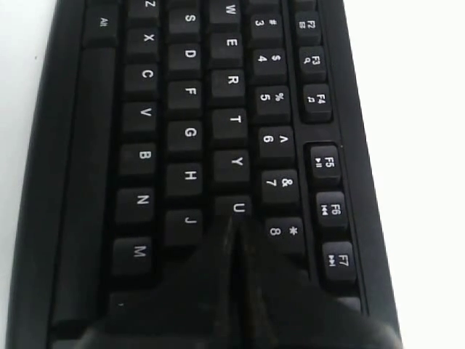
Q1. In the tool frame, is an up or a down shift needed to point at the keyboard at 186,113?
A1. To aim directly at the keyboard at 186,113, the end effector must shift, in its own frame, up.

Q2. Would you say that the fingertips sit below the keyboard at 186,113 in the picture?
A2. Yes.

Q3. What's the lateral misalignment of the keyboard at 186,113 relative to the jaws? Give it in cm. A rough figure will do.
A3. 2 cm to the left to line up with the keyboard at 186,113.

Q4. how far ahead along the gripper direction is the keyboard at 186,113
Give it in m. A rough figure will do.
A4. 0.05 m forward.

